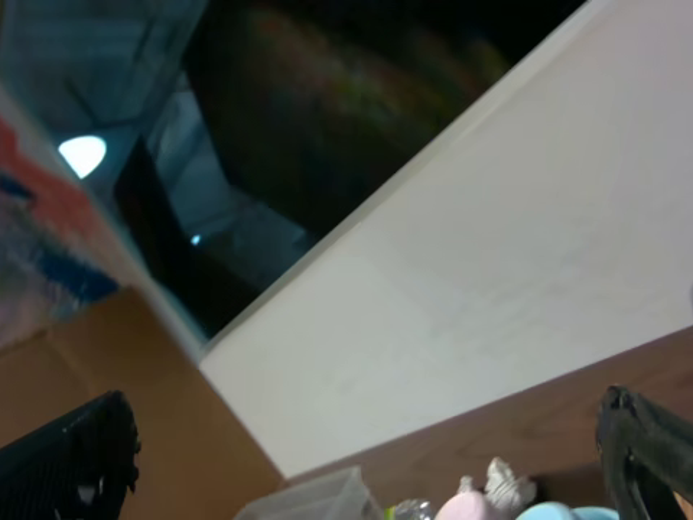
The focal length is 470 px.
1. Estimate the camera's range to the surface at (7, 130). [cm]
109.9 centimeters
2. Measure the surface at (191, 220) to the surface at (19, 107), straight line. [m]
0.556 meters
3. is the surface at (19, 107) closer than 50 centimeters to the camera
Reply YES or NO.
NO
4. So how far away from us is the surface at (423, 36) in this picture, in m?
0.614 meters
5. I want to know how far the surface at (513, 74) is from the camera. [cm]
55.3 centimeters
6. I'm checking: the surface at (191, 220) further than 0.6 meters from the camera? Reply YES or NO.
YES
